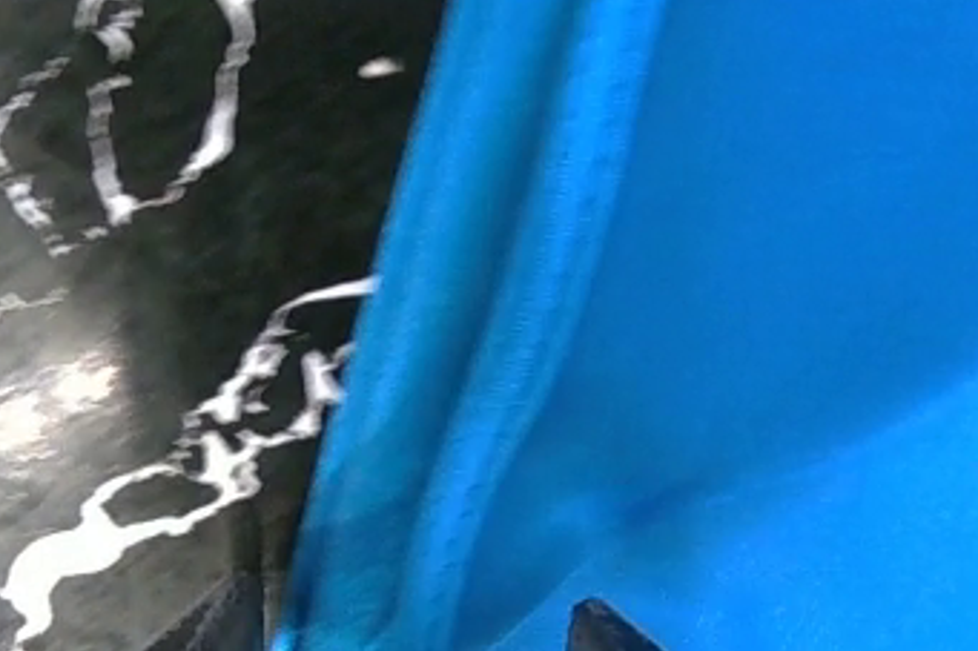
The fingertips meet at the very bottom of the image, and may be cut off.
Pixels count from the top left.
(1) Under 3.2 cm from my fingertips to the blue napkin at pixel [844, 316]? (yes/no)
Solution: no
